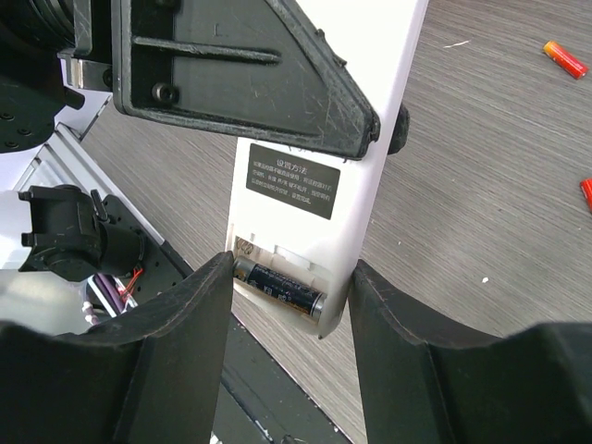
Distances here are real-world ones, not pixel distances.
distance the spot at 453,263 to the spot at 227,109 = 10.9 inches.
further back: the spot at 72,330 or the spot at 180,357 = The spot at 72,330.
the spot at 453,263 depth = 12.8 inches.
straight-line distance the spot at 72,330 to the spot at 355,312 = 20.2 inches.
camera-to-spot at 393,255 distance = 13.7 inches.
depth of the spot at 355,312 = 4.9 inches.
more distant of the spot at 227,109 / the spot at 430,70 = The spot at 430,70.
